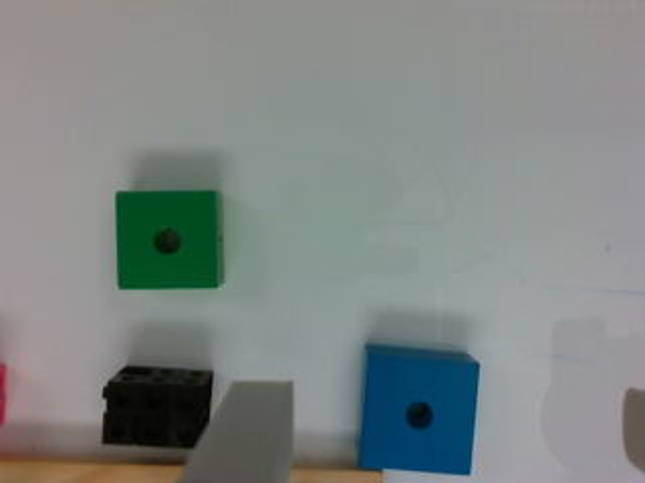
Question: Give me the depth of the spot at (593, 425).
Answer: 41.4 cm.

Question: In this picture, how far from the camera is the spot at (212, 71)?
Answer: 40.1 cm.

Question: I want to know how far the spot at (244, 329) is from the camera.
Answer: 40.8 cm.

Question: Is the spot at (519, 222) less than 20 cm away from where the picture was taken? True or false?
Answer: False.

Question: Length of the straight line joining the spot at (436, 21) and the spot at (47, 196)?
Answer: 27.5 cm.

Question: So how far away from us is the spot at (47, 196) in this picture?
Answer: 40.2 cm.

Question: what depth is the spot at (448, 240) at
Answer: 40.7 cm.

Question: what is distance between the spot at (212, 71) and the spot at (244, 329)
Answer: 16.9 cm.

